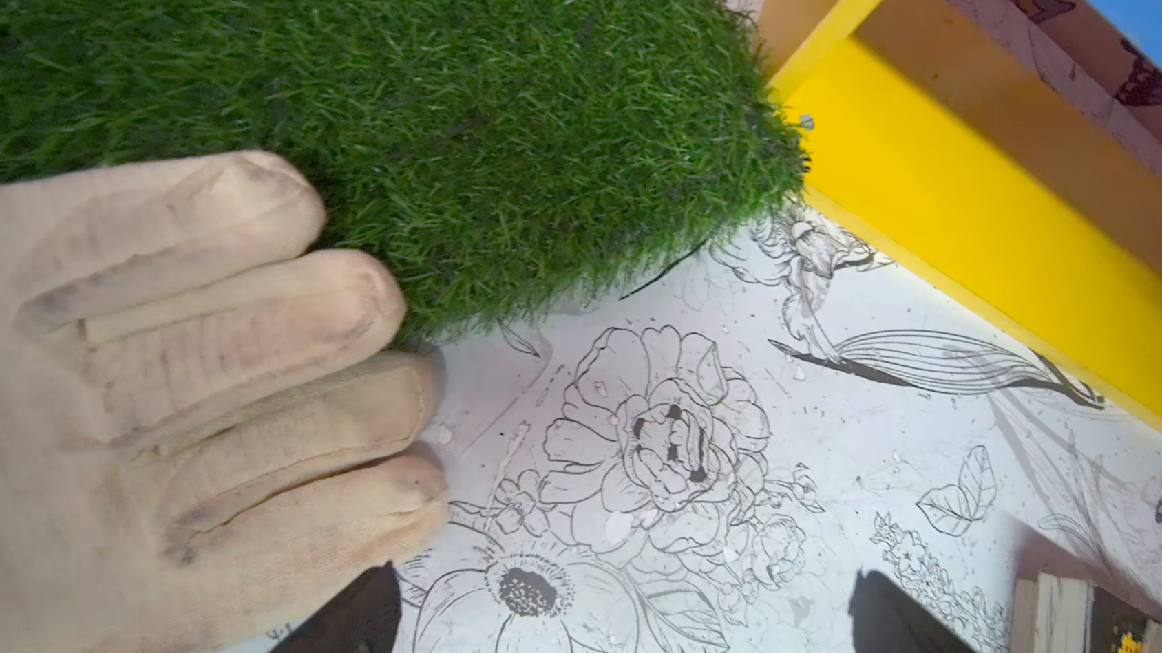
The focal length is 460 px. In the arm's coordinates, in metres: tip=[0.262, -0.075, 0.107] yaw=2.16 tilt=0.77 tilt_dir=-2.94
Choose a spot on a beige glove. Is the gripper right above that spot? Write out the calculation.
Beige glove: at (166, 395)
Spot straight below the gripper: (531, 528)
Error right in the image ~ -0.110 m
Error up in the image ~ 0.044 m
Image right, in the arm's axes = (cos(yaw), sin(yaw)) = (cos(2.16), sin(2.16)) = (-0.556, 0.831)
Image up, in the arm's axes = (-sin(yaw), cos(yaw)) = (-0.831, -0.556)
Move = error right * image right + error up * image up = -0.110 * (-0.556, 0.831) + 0.044 * (-0.831, -0.556) = (0.025, -0.116) m
Target = tip + move = (0.262, -0.075) + (0.025, -0.116) = (0.287, -0.191) m
Length of the move = sqrt(0.025**2 + (-0.116)**2) = 0.119 m
Lined up (within 0.02 m)? 0.119 >= 0.02, so no
